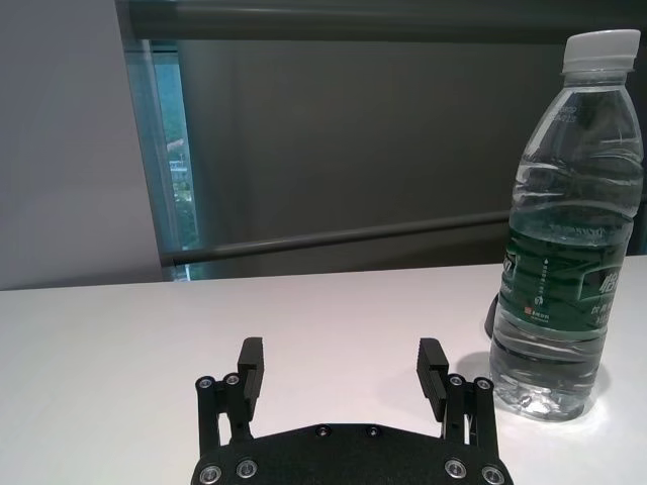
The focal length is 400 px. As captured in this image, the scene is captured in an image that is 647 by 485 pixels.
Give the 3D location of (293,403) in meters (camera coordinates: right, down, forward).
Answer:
(-0.018, 0.112, 0.274)

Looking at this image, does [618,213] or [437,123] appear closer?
[618,213]

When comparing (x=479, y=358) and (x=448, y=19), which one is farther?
(x=448, y=19)

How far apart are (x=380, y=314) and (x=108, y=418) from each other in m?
0.239

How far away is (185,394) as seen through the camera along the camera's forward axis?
28.5 centimetres

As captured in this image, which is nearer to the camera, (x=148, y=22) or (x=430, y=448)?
(x=430, y=448)

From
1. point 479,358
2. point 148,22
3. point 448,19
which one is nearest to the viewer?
point 479,358

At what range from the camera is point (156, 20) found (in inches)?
19.92

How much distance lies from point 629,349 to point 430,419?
194 mm

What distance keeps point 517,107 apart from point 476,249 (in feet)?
1.165

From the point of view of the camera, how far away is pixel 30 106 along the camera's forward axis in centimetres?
40.6

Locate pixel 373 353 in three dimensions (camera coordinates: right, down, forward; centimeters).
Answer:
(4.4, 9.2, 32.6)

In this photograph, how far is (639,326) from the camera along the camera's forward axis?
0.352 meters

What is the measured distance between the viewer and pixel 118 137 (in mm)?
432

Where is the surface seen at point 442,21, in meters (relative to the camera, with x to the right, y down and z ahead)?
(0.194, -0.351, 0.626)

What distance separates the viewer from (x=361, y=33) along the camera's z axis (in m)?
0.597

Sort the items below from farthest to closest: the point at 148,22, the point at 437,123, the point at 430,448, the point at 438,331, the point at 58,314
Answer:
the point at 437,123 > the point at 148,22 > the point at 58,314 > the point at 438,331 > the point at 430,448

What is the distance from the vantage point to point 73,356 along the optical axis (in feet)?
1.087

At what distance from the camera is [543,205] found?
215 mm

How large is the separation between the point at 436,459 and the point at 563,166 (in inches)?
6.91

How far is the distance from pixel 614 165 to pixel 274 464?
0.685 ft

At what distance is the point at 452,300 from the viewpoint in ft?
1.329

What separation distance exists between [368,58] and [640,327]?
687 mm
